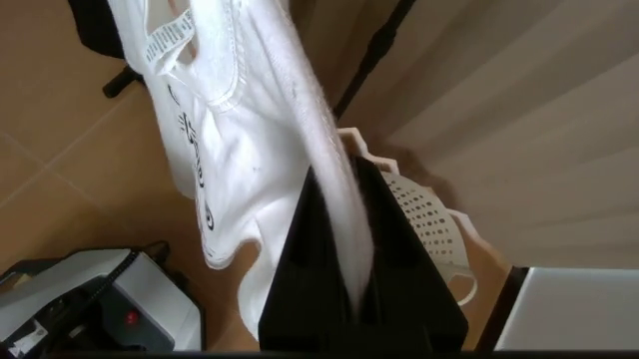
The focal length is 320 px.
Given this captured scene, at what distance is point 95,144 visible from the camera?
111.3 centimetres

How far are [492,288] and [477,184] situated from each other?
53.8cm

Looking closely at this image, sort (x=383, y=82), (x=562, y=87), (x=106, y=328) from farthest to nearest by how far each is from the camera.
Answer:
(x=383, y=82)
(x=106, y=328)
(x=562, y=87)

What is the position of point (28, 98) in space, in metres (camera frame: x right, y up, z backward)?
(-1.002, 0.288, -1.093)

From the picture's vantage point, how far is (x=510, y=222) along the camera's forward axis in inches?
45.03

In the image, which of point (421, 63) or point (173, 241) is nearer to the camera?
point (421, 63)

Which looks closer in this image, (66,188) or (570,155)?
(570,155)

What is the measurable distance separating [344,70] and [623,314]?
108.2 centimetres

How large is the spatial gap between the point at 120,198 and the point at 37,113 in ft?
1.366

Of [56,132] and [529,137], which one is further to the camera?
[56,132]

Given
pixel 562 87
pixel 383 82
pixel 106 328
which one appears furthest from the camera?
pixel 383 82

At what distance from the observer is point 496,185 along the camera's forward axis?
103.0 cm

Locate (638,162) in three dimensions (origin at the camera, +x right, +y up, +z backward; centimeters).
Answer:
(67.6, 4.1, -67.1)

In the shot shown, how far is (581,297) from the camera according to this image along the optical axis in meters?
1.022

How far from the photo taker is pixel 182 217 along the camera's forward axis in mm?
1119

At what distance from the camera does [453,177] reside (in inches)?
44.65

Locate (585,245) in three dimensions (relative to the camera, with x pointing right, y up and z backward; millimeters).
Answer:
(834, -201, -992)

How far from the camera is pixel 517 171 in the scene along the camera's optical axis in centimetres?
91.2

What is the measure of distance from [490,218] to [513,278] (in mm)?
336

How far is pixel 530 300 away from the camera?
1.177m

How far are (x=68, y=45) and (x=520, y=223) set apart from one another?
69.42 inches

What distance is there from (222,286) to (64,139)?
74.4 cm

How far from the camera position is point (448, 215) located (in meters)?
1.012
